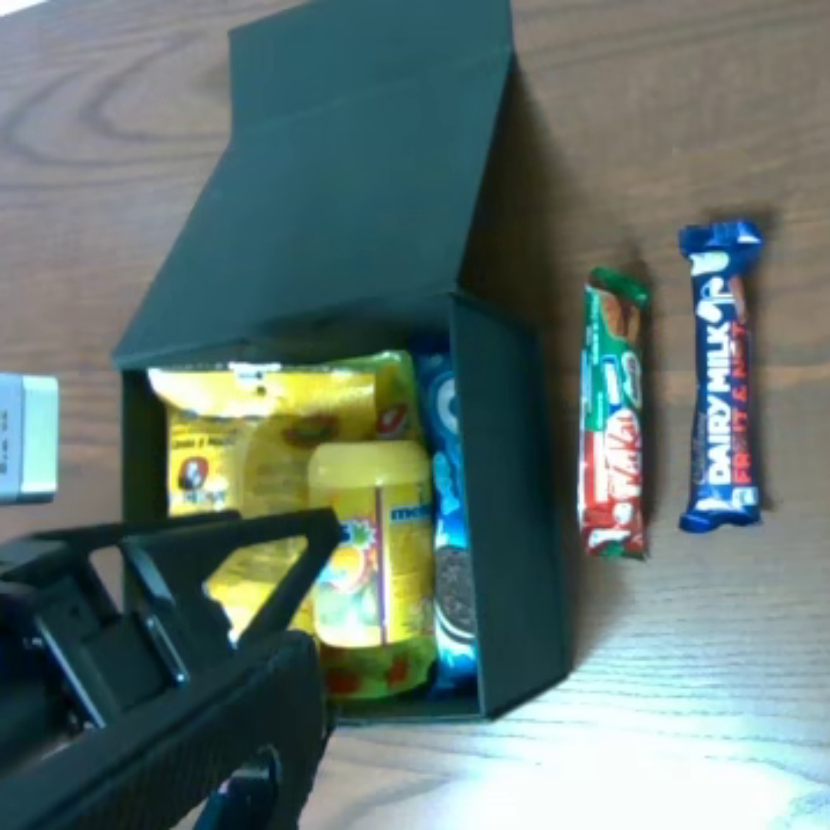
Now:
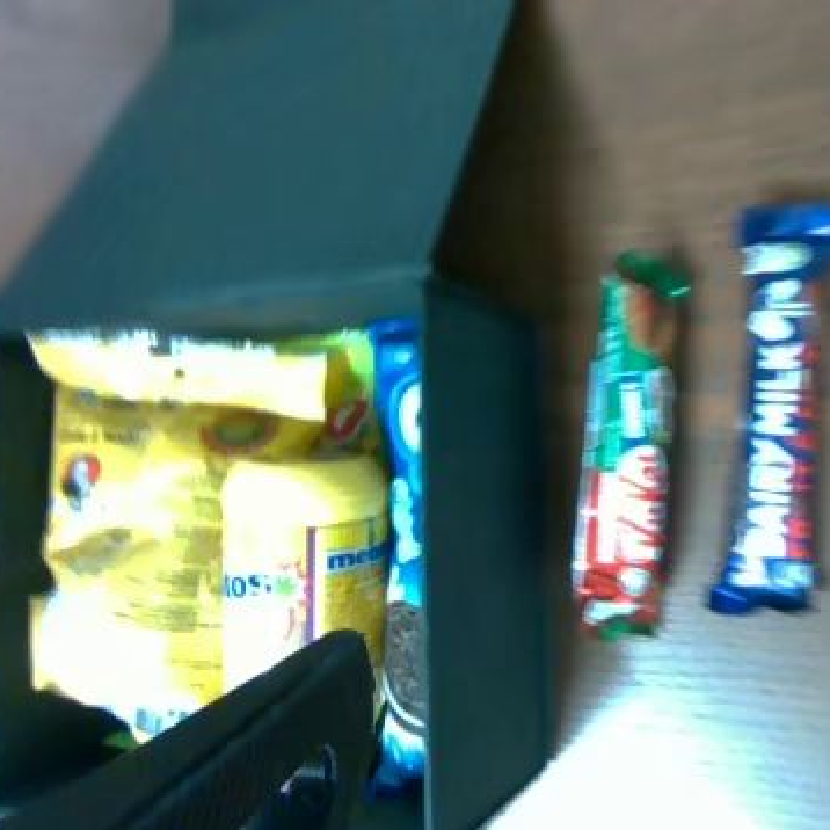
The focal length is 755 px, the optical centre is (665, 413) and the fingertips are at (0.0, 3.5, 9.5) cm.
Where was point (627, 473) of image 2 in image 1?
[612, 431]
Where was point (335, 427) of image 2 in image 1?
[384, 424]
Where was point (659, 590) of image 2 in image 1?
[643, 521]
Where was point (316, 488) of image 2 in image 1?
[378, 456]
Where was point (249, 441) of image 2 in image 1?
[319, 438]
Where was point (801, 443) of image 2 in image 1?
[737, 395]
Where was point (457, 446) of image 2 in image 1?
[484, 418]
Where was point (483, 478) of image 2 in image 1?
[504, 445]
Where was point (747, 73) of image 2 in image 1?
[683, 129]
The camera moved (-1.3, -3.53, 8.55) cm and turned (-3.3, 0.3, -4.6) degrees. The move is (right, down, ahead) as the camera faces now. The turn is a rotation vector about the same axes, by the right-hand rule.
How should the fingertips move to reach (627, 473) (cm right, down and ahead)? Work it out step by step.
Same point in image 1: (612, 431)
Lens distortion: small
Corrected for the turn = (612, 431) rotated by (3.3, -0.3, 4.6) degrees = (608, 383)
Parallax in y = 383 - 473 = -90 px
Pixels from centre = 383 - 413 = -30 px
Depth = (focal length × move down - pixels from centre × move ahead) / parallax = (755 × (-3.53) - (-30) × 8.55) / (-90) = (-2665.15 - (-256.5)) / (-90) = -2408.65 / (-90) = 26.8 cm
Right of the camera = (x - centre x) × depth / focal length = (627 - 665) × 26.8 / 755 = -1.3 cm
Down from the camera = (y - centre y) × depth / focal length = (473 - 413) × 26.8 / 755 = 2.1 cm
From the fingertips = (right, down, depth) - fingertips = (-1.3, 2.1, 26.8) - (0.0, 3.5, 9.5) = (-1.3, -1.4, 17.3) cm
Is that point where the fingertips would close? no
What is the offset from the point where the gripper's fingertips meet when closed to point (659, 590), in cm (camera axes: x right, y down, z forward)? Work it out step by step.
Same point in image 1: (643, 521)
Lens distortion: small
Corrected for the turn = (643, 521) rotated by (3.3, -0.3, 4.6) degrees = (632, 475)
Parallax in y = 475 - 590 = -115 px
Pixels from centre = 475 - 413 = 62 px
Depth = (focal length × move down - pixels from centre × move ahead) / parallax = (755 × (-3.53) - 62 × 8.55) / (-115) = (-2665.15 - 530.1) / (-115) = -3195.25 / (-115) = 27.8 cm
Right of the camera = (x - centre x) × depth / focal length = (659 - 665) × 27.8 / 755 = -0.2 cm
Down from the camera = (y - centre y) × depth / focal length = (590 - 413) × 27.8 / 755 = 6.5 cm
From the fingertips = (right, down, depth) - fingertips = (-0.2, 6.5, 27.8) - (0.0, 3.5, 9.5) = (-0.2, 3.0, 18.3) cm
Is that point where the fingertips would close? no
